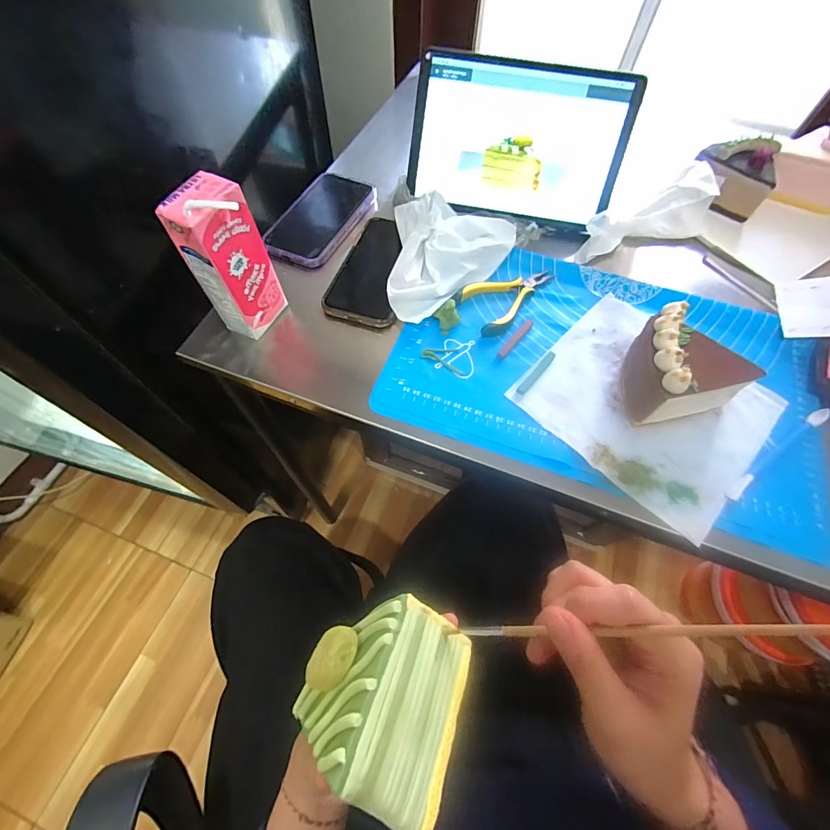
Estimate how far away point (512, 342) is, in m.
0.39
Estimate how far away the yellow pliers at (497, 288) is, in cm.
42.3
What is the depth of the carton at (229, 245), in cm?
35.2
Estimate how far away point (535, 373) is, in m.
0.38
